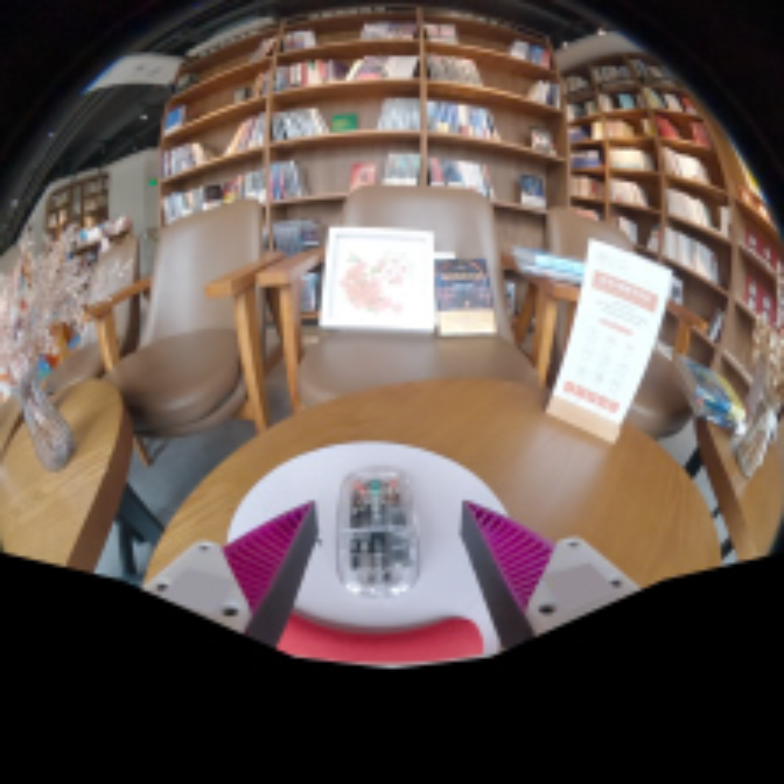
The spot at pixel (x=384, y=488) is 2.9 cm above the tabletop.
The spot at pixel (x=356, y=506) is 2.8 cm above the tabletop.
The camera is 22.6 cm above the tabletop.
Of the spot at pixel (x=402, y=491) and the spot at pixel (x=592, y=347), the spot at pixel (x=402, y=491) is lower.
